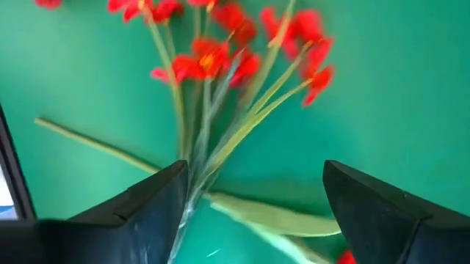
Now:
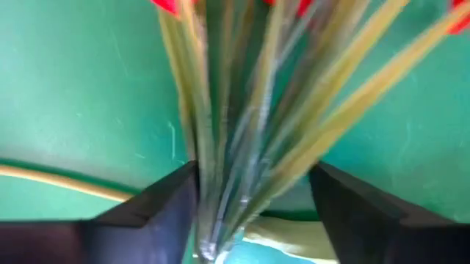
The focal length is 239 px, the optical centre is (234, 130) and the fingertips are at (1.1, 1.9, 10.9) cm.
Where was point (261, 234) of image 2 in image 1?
[220, 202]
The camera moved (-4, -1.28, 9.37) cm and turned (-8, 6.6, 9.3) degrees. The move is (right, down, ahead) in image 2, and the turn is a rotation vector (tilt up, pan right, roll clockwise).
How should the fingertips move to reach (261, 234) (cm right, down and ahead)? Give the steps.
Match in image 1: (220, 202)
Lens distortion: small
With the camera's turn undone = (220, 202) rotated by (8, -6.6, -9.3) degrees = (202, 171)
Parallax in y = 171 - 234 = -63 px
Pixels from centre = 171 - 130 = 41 px
Depth = (focal length * move down - pixels from centre * move ahead) / parallax = (239 * (-1.28) - 41 * 9.37) / (-63) = (-305.92 - 384.17) / (-63) = -690.09 / (-63) = 11.0 cm
Right of the camera = (x - centre x) * depth / focal length = (261 - 234) * 11.0 / 239 = 1.2 cm
Down from the camera = (y - centre y) * depth / focal length = (234 - 130) * 11.0 / 239 = 4.8 cm
Offset = (right, down, depth) - fingertips = (1.2, 4.8, 11.0) - (1.1, 1.9, 10.9) = (0.1, 2.9, 0.1) cm
Would closing now pinch that exact spot? no
